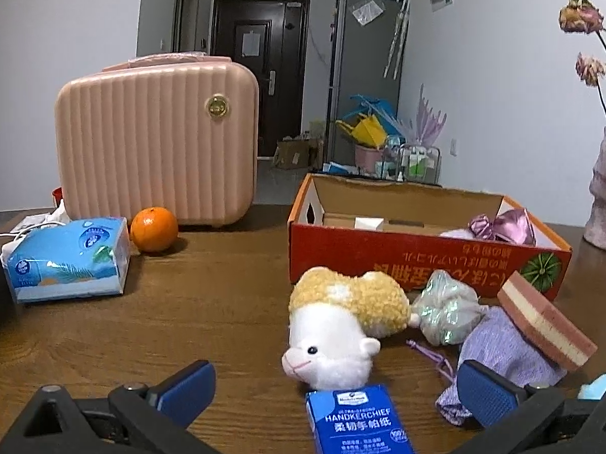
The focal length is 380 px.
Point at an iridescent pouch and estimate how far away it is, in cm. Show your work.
Pixel: (446, 306)
Edges: (427, 341), (464, 284)
Span in pixels = sqrt((464 - 427)^2 + (341 - 284)^2) = 68 px
Actual span ≈ 5.8 cm
Depth = focal length * actual span / span in pixels = 380 * 5.8 / 68 = 32.4 cm
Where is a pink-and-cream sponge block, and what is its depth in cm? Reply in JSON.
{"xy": [547, 319], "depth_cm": 25.9}
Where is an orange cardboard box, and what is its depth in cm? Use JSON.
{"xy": [390, 251], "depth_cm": 38.5}
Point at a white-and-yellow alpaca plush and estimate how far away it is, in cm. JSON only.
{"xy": [340, 324], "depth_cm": 27.0}
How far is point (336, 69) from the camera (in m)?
2.696
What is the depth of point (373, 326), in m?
0.307
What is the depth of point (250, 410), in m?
0.249
